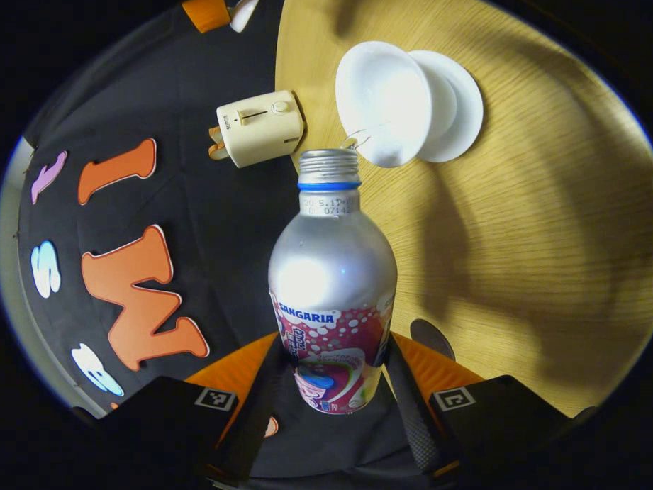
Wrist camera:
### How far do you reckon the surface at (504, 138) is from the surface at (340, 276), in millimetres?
125 mm.

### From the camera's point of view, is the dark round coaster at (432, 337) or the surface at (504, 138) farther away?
The dark round coaster at (432, 337).

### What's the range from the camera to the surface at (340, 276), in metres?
0.086 m.

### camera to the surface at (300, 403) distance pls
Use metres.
0.448 m.

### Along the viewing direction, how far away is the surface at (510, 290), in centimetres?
11.4 cm.

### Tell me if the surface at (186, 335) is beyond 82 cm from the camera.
No.

